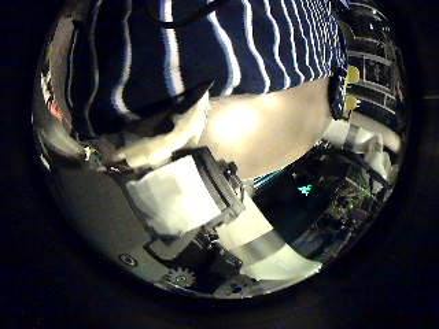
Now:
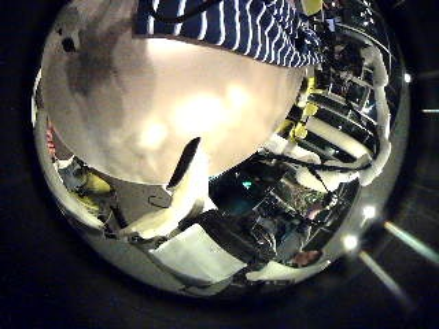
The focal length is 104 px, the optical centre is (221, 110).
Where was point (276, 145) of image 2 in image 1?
[337, 133]
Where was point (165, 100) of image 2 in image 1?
out of view
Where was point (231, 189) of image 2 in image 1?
[284, 198]
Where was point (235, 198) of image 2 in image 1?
[290, 209]
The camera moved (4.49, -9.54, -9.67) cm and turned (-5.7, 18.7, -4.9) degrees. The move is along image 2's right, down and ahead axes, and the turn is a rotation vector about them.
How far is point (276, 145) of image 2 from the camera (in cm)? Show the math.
Same point in image 1: (337, 133)
Lens distortion: too large to triangulate
Estimated depth ~ 46.5 cm
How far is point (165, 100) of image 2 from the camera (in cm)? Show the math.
Same point in image 1: out of view, so can't triangulate
Estimated depth ~ 11.6 cm
